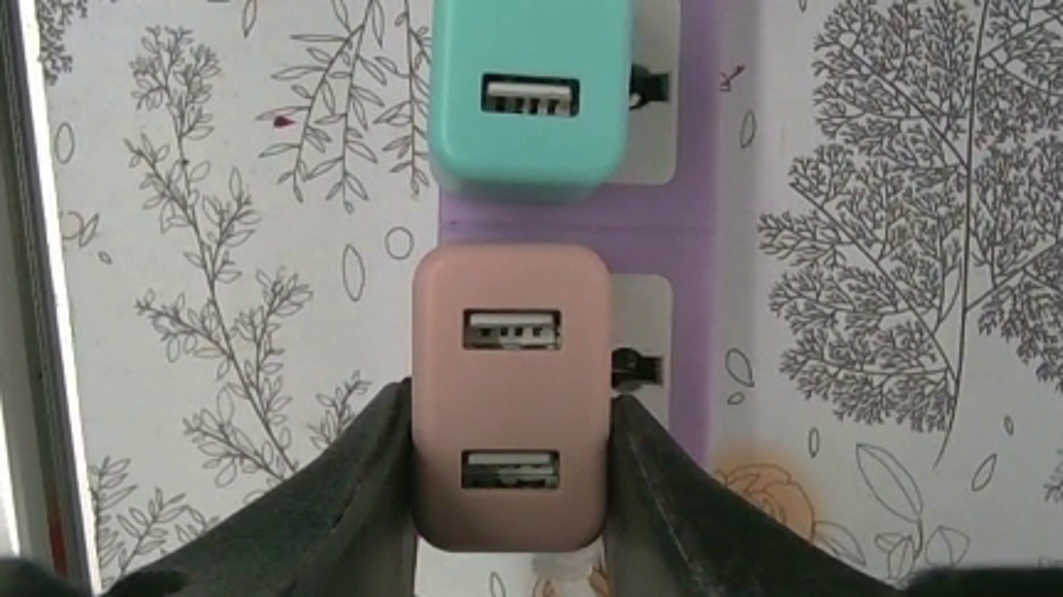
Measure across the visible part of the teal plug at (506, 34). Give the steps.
Real size ≈ 2.5 cm
Edge pixels: (435, 31), (632, 41)
Apparent size = √((632 - 435)² + (41 - 31)²) = 197 px
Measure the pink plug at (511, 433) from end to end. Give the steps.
Real size ≈ 4.0 cm
Edge pixels: (511, 245), (511, 551)
Apparent size = 551 - 245 = 306 px
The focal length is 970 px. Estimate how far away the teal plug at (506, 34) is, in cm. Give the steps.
Depth = focal length × real size / apparent size = 970 × 2.5 / 197 = 12.3 cm
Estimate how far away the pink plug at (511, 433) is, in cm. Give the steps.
Depth = focal length × real size / apparent size = 970 × 4.0 / 306 = 12.7 cm
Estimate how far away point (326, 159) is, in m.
0.197
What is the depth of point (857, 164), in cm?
20.0
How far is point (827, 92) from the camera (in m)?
0.199
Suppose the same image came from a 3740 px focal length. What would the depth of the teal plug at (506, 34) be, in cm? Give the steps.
Depth = focal length × real size / apparent size = 3740 × 2.5 / 197 = 47.5 cm
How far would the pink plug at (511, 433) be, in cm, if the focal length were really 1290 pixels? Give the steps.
Depth = focal length × real size / apparent size = 1290 × 4.0 / 306 = 16.9 cm
